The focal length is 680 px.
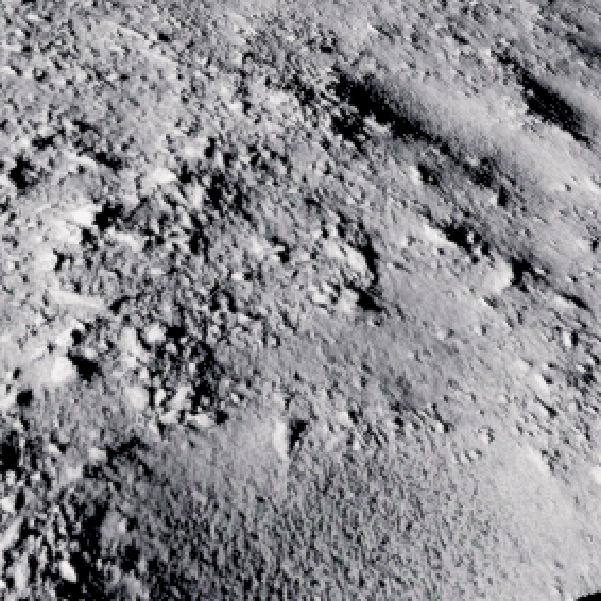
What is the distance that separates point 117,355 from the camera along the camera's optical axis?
1657 mm

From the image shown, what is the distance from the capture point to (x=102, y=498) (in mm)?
1398

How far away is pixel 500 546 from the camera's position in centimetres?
141

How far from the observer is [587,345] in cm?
194

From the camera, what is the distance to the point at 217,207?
214cm

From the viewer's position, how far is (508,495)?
59.4 inches

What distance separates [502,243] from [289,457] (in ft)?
3.85

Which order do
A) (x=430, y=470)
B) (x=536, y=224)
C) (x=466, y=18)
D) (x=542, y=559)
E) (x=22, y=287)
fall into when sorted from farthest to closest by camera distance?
(x=466, y=18) > (x=536, y=224) > (x=22, y=287) > (x=430, y=470) > (x=542, y=559)

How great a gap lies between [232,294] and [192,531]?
0.68m

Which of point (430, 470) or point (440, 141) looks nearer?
point (430, 470)

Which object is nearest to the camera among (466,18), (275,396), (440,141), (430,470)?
(430,470)

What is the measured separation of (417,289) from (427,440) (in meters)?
0.55

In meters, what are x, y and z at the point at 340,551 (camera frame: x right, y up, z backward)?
(0.09, -0.49, -1.37)

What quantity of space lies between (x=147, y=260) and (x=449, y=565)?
3.58 ft

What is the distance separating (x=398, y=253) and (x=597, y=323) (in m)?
0.67

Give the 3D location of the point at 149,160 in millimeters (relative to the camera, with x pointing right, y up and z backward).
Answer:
(-448, 441, -2252)

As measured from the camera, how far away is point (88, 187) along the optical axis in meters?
2.09

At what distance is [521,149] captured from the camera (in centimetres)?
284

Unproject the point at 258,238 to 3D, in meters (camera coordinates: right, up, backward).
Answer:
(-0.11, 0.18, -2.06)

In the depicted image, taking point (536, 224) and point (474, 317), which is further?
point (536, 224)

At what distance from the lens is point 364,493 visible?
58.0 inches

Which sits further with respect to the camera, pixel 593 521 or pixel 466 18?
pixel 466 18

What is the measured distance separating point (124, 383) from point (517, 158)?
1913 millimetres
